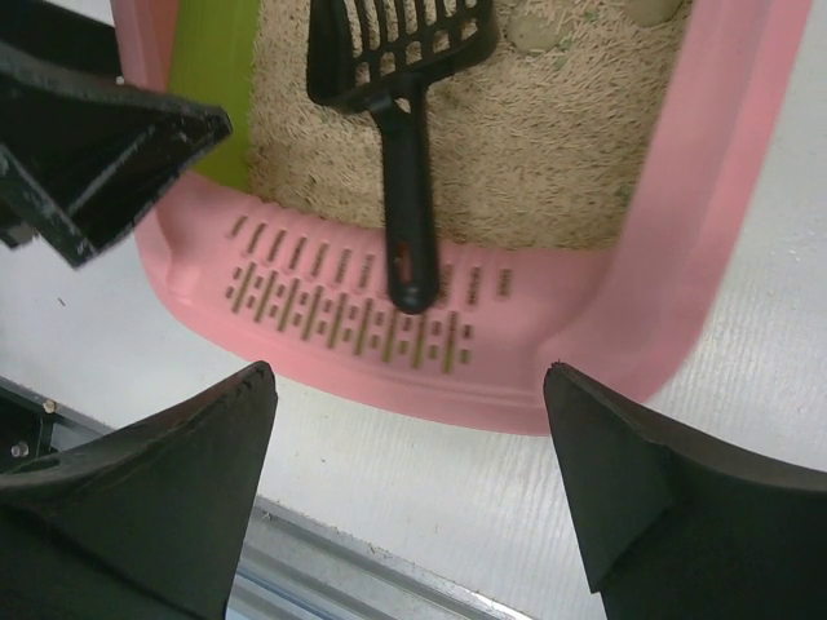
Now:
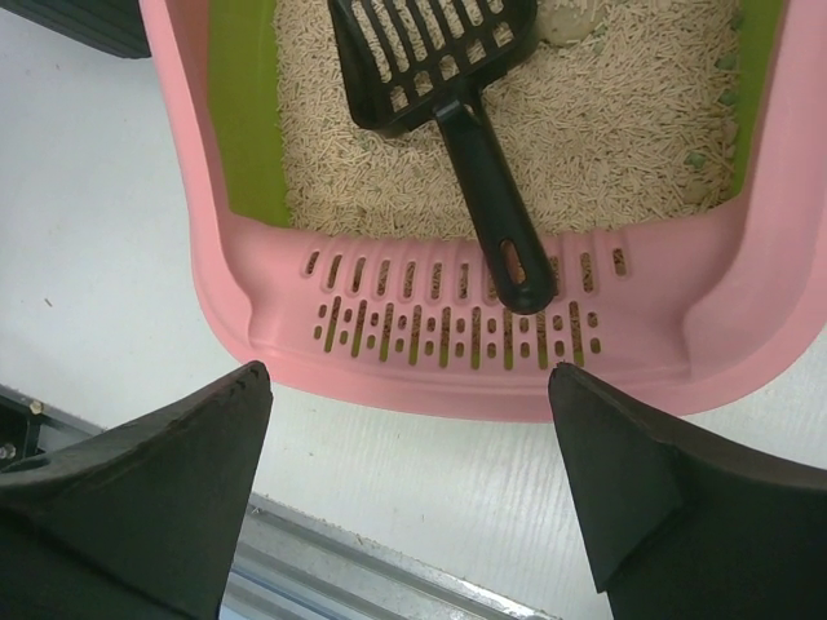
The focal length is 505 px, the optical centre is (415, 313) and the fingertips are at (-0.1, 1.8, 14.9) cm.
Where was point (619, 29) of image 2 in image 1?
[582, 47]
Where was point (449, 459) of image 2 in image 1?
[464, 470]
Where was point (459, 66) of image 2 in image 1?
[422, 54]
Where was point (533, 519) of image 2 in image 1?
[550, 534]
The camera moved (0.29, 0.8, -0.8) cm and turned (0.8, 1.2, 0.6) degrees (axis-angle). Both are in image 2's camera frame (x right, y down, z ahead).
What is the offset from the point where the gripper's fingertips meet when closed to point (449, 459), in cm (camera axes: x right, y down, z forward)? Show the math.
Match in image 1: (464, 470)
Lens distortion: small
Without the rotation = (464, 470) rotated by (-0.8, -1.2, -0.6) degrees = (455, 477)
Shift in y = 477 - 459 = 18 px
Pixels from centre = 477 - 313 = 164 px
Depth = (focal length · move down - pixels from centre · move ahead) / shift = (505 · 0.8 - 164 · (-0.8)) / 18 = (404 - (-131.2)) / 18 = 535.2 / 18 = 29.7 cm
Right of the camera = (x - centre x) · depth / focal length = (449 - 415) · 29.7 / 505 = 2.0 cm
Down from the camera = (y - centre y) · depth / focal length = (459 - 313) · 29.7 / 505 = 8.6 cm
From the fingertips = (right, down, depth) - fingertips = (2.0, 8.6, 29.7) - (-0.1, 1.8, 14.9) = (2.1, 6.8, 14.8) cm
Between the fingers? no
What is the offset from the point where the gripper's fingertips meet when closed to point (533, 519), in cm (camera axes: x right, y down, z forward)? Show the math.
Match in image 1: (550, 534)
Lens distortion: small
Without the rotation = (550, 534) rotated by (-0.8, -1.2, -0.6) degrees = (542, 540)
Shift in y = 540 - 519 = 21 px
Pixels from centre = 540 - 313 = 227 px
Depth = (focal length · move down - pixels from centre · move ahead) / shift = (505 · 0.8 - 227 · (-0.8)) / 21 = (404 - (-181.6)) / 21 = 585.6 / 21 = 27.9 cm
Right of the camera = (x - centre x) · depth / focal length = (533 - 415) · 27.9 / 505 = 6.5 cm
Down from the camera = (y - centre y) · depth / focal length = (519 - 313) · 27.9 / 505 = 11.4 cm
From the fingertips = (right, down, depth) - fingertips = (6.5, 11.4, 27.9) - (-0.1, 1.8, 14.9) = (6.6, 9.6, 13.0) cm
Between the fingers? no
